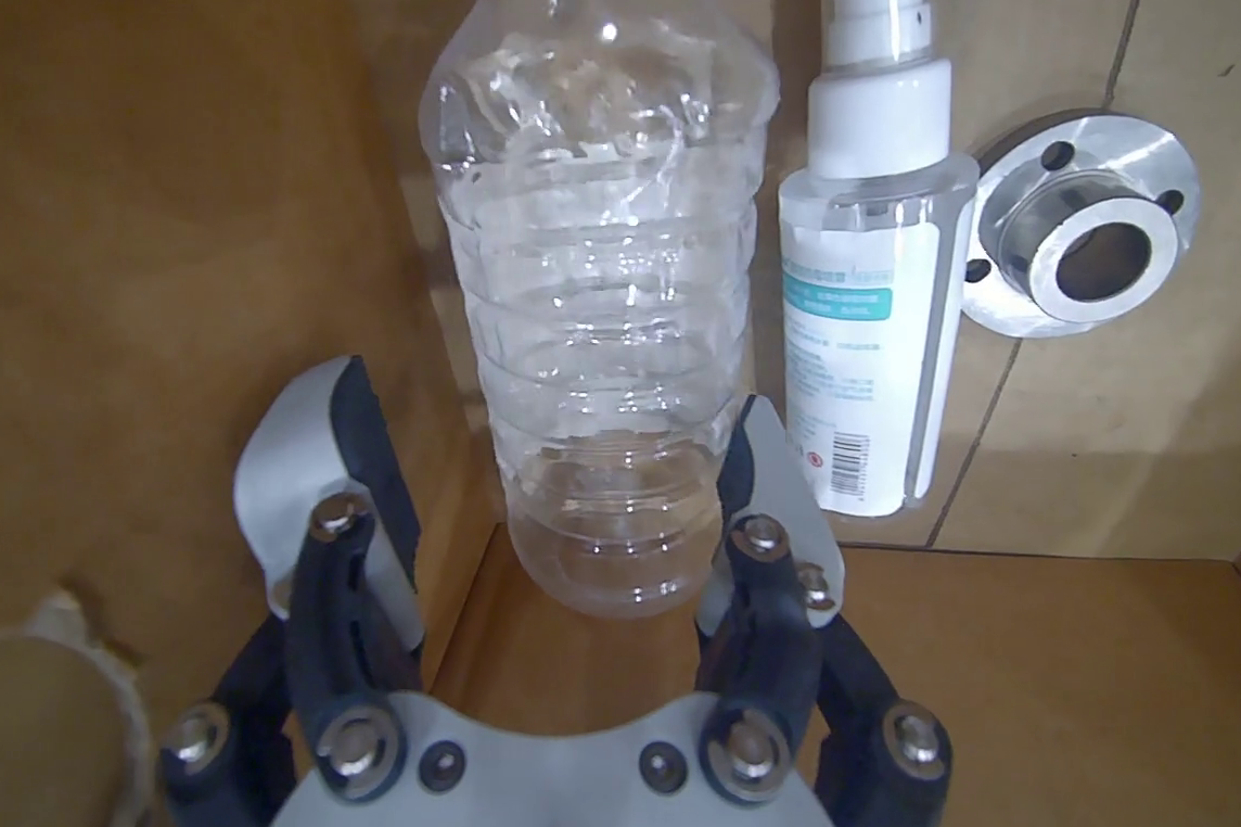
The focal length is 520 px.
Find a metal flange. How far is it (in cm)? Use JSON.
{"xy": [1085, 214], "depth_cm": 11.1}
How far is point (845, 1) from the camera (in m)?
0.102
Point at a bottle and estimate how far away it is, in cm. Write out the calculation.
Pixel: (878, 214)
Edge pixels: (780, 190), (970, 216)
Size in pixels = sqrt((970 - 780)**2 + (216 - 190)**2) = 192 px
Actual size ~ 4.0 cm
Depth = focal length * actual size / size in pixels = 520 * 4.0 / 192 = 10.8 cm
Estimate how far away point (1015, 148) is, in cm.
11.3
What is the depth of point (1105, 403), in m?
0.144
